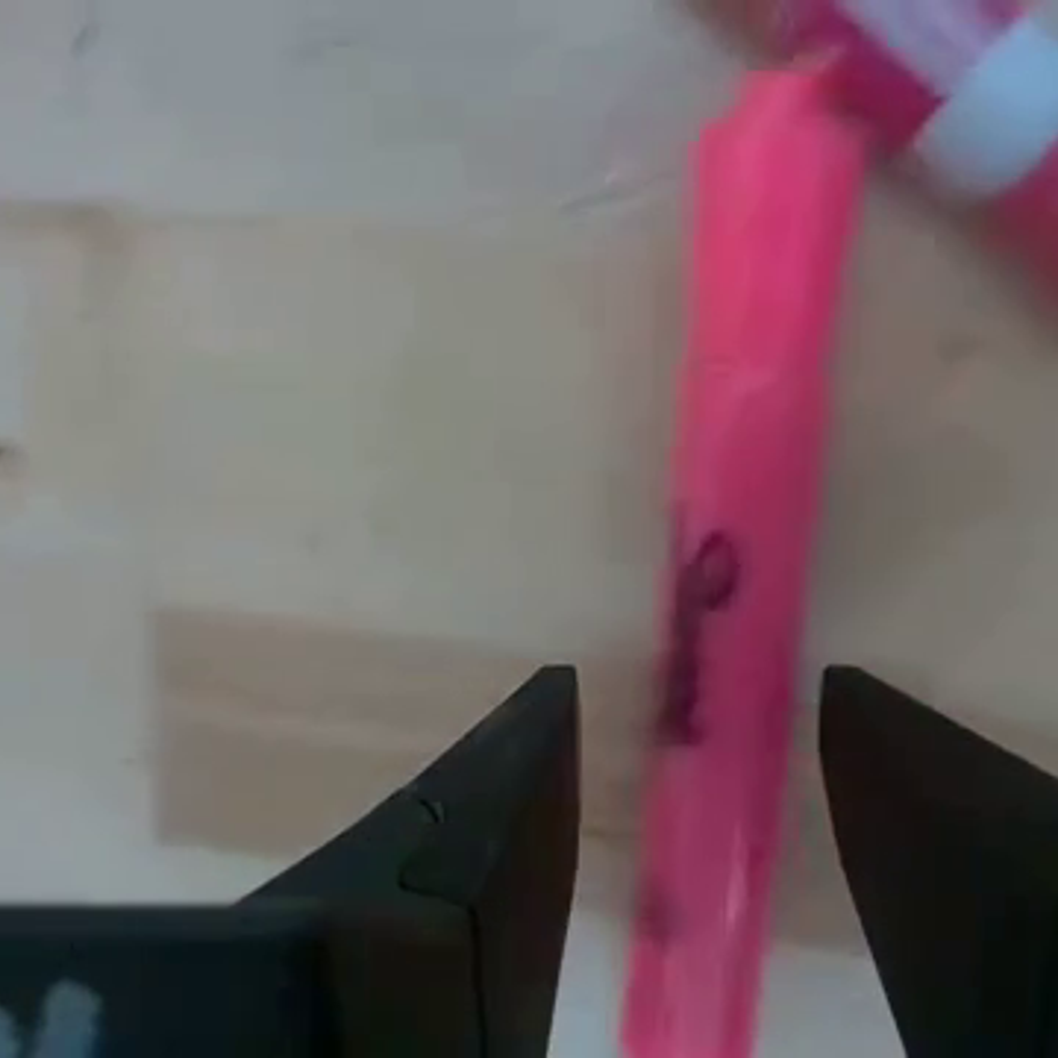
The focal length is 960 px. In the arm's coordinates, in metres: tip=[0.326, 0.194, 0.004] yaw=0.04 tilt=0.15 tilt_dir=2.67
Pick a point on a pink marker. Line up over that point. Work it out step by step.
Pink marker: at (777, 157)
Where the gripper would land: (699, 695)
Offset right in the picture ≈ 0.006 m
Offset up in the picture ≈ 0.058 m
Picture right, in the arm's axes = (cos(yaw), sin(yaw)) = (cos(0.04), sin(0.04)) = (0.999, 0.040)
Picture up, in the arm's axes = (-sin(yaw), cos(yaw)) = (-0.040, 0.999)
Move = offset right * picture right + offset up * picture up = 0.006 * (0.999, 0.040) + 0.058 * (-0.040, 0.999) = (0.004, 0.058) m
Target = tip + move = (0.326, 0.194) + (0.004, 0.058) = (0.330, 0.252) m
Length of the move = sqrt(0.004^2 + 0.058^2) = 0.058 m
Lined up to begin with (within 0.02 m)? 0.058 >= 0.02, so no
